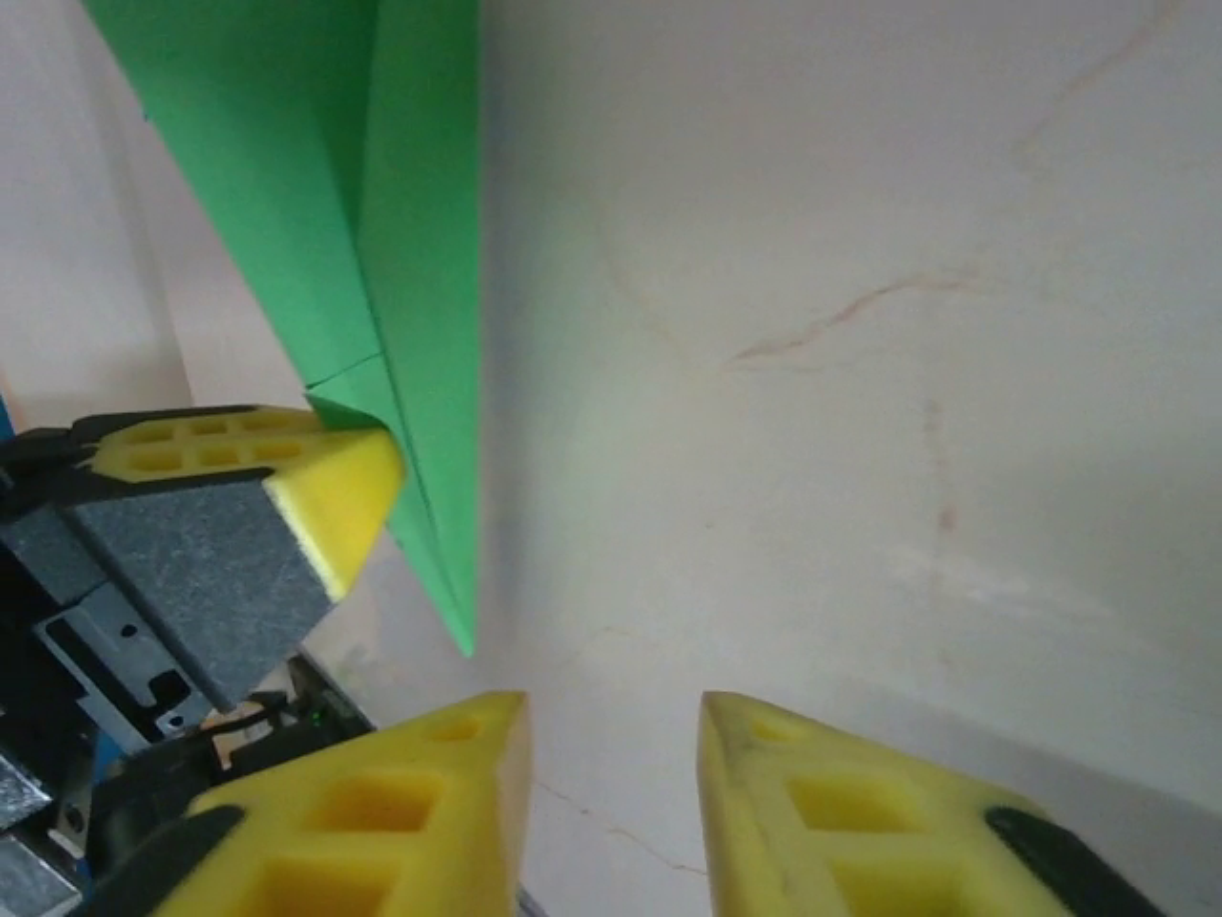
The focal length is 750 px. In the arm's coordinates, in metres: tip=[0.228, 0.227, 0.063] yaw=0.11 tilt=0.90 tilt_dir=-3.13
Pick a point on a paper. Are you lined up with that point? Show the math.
Paper: pixel (316, 123)
Spot straight below the gripper: (869, 585)
Gap right in the image ≈ -0.102 m
Gap up in the image ≈ 0.072 m
Image right, in the arm's axes = (cos(yaw), sin(yaw)) = (cos(0.11), sin(0.11)) = (0.994, 0.110)
Image up, in the arm's axes = (-sin(yaw), cos(yaw)) = (-0.110, 0.994)
Move = gap right × image right + gap up × image up = -0.102 × (0.994, 0.110) + 0.072 × (-0.110, 0.994) = (-0.109, 0.060) m
Target = tip + move = (0.228, 0.227) + (-0.109, 0.060) = (0.119, 0.287) m
Distance to move = √((-0.109)² + 0.060²) = 0.124 m
Lined up (within 0.02 m)? 0.124 ≥ 0.02, so no
